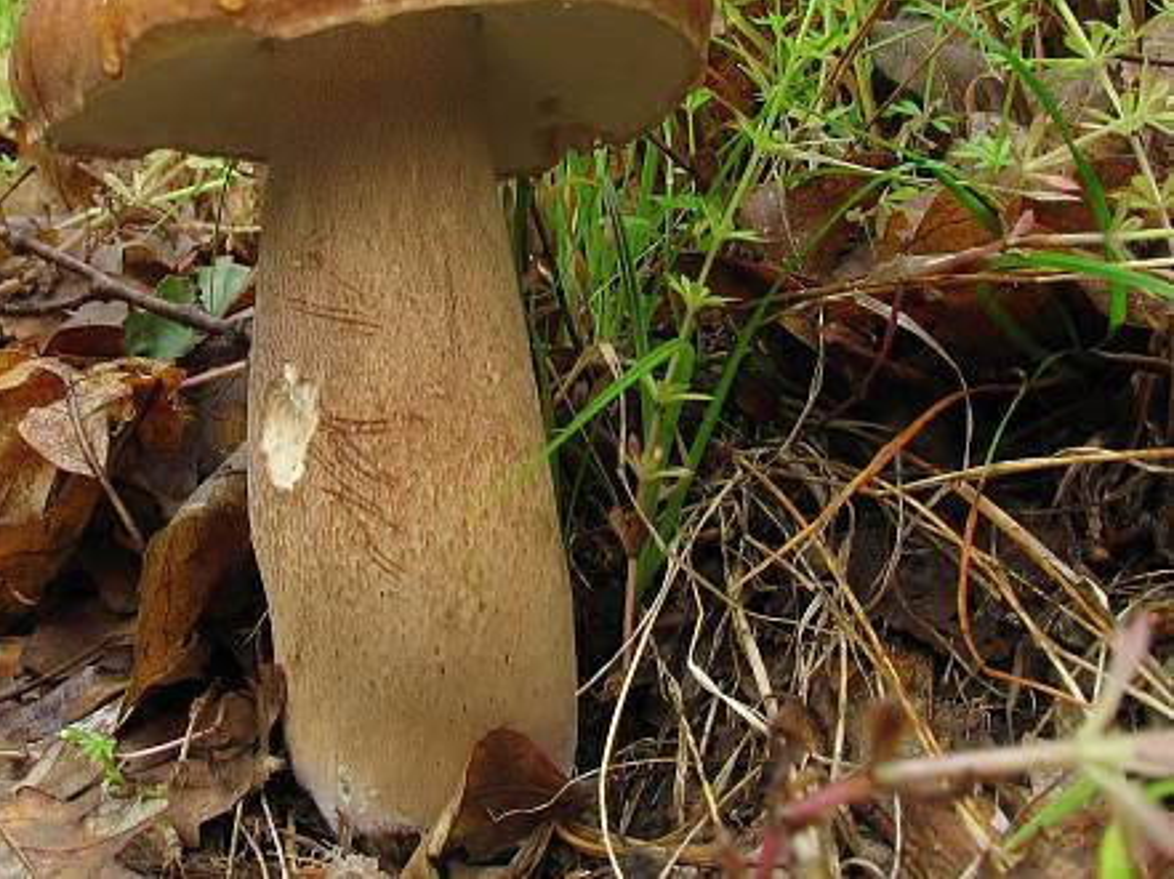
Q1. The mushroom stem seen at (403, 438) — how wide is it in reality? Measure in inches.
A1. 1.9 inches

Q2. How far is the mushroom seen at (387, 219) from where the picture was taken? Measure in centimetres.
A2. 33.7 centimetres

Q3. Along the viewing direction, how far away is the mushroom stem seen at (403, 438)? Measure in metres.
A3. 0.333 metres

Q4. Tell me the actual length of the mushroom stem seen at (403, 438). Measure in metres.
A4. 0.135 metres

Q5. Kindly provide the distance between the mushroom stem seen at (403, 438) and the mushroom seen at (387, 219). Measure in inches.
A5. 1.5 inches

